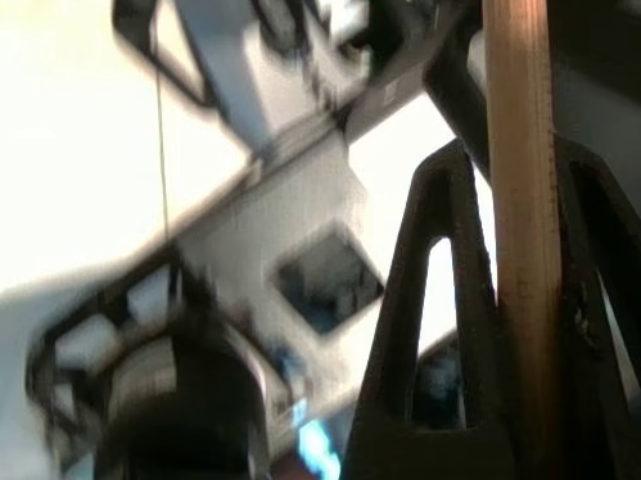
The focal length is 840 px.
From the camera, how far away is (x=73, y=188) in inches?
43.42

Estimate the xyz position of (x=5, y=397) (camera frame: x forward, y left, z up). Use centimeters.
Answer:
(137.1, 48.0, -24.1)

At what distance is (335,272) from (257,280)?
45 mm

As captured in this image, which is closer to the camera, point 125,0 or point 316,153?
point 316,153

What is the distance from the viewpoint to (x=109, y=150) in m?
1.081

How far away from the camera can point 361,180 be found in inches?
18.23

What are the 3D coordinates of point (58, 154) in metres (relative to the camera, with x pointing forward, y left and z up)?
(1.055, 0.314, 0.106)

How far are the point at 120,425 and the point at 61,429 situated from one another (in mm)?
110

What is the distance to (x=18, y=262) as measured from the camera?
1163mm

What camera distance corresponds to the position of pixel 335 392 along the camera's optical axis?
52.4cm

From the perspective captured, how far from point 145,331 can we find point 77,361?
47 millimetres

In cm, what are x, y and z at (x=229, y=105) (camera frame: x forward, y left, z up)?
(78.3, 8.2, 12.5)

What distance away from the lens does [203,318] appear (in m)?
0.481

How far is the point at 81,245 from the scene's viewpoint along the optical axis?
46.81 inches

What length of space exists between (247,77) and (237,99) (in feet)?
0.108

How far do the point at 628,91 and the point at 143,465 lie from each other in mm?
276

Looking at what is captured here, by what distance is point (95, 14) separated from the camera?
929 mm

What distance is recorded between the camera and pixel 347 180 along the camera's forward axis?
46.3 centimetres

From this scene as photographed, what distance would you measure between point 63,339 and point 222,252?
103mm
